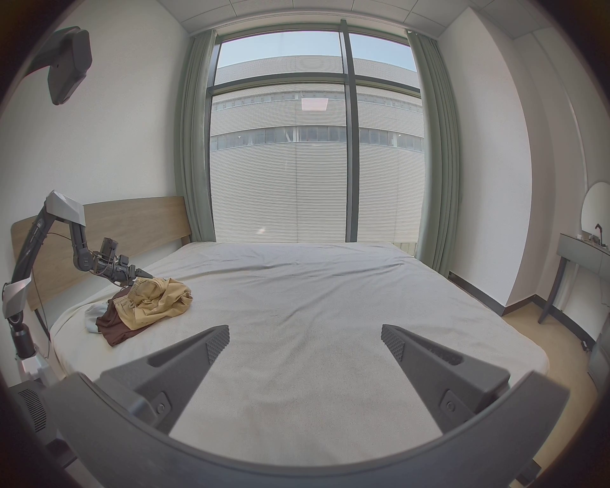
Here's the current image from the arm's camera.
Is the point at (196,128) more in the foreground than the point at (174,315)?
nope

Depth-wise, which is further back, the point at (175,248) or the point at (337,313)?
The point at (175,248) is further.

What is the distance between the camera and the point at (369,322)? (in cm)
48 cm.

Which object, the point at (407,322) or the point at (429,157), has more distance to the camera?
Farther: the point at (429,157)

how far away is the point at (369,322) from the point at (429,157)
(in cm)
About 156 cm, straight-line.

